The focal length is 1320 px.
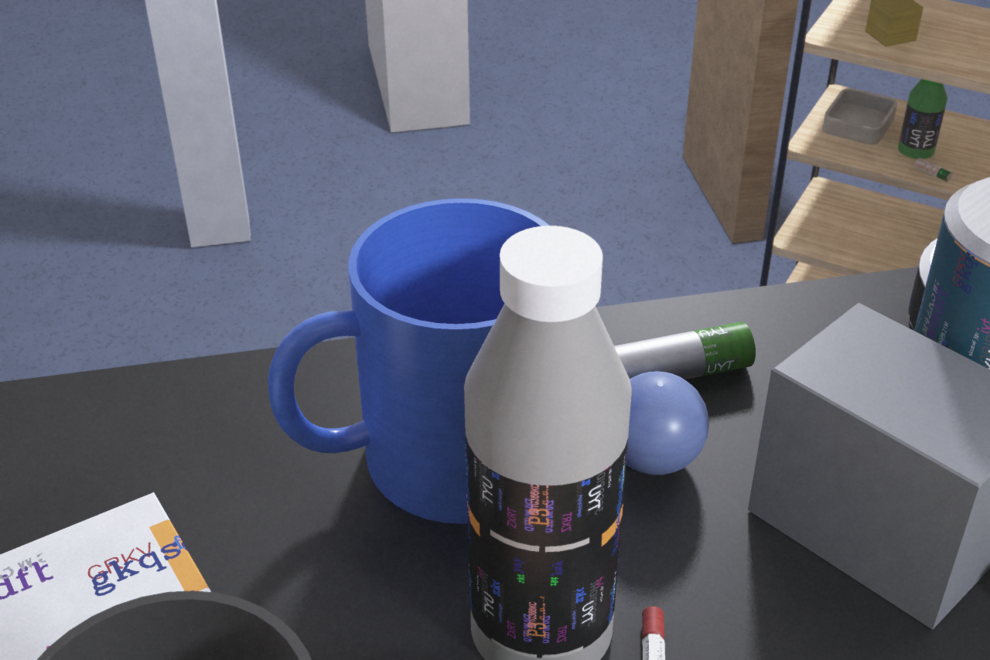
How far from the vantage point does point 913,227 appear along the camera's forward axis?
1977mm

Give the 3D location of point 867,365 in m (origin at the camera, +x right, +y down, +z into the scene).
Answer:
(0.138, 0.013, 0.488)

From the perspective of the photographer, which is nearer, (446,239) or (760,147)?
(446,239)

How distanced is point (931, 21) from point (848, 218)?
334 millimetres

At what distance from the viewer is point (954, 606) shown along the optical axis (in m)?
0.498

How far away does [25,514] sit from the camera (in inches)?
21.17

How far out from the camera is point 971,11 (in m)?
1.800

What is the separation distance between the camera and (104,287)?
85.33 inches

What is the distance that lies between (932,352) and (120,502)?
328 mm

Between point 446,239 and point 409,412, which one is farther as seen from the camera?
point 446,239

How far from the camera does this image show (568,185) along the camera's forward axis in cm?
239.6

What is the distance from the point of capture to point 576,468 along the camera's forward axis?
0.405 metres

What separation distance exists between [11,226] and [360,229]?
61.2cm

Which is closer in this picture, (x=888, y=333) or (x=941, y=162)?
(x=888, y=333)

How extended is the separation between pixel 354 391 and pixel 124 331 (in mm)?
1574

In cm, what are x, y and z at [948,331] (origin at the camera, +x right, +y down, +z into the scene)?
(17.2, 0.1, 49.8)

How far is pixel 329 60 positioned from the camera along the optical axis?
277.3cm
